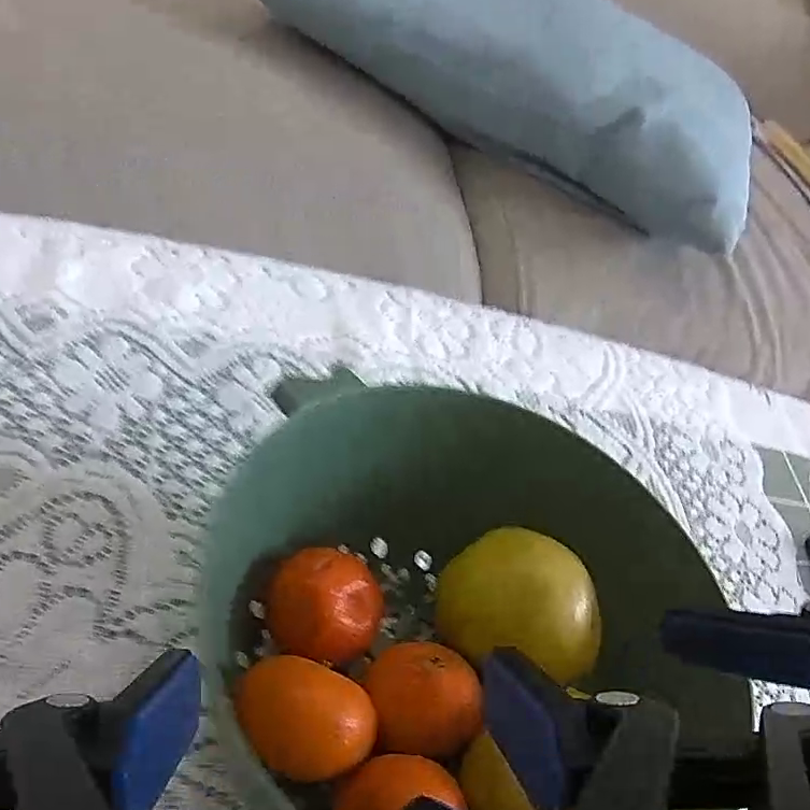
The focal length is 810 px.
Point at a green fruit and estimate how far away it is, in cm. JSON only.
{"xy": [512, 588], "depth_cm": 28.1}
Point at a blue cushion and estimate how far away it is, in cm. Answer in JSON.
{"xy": [525, 64], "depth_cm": 56.4}
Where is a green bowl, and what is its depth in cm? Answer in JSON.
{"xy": [411, 467], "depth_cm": 31.1}
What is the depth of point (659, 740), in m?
0.089
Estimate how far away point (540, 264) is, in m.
0.578
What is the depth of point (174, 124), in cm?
50.3
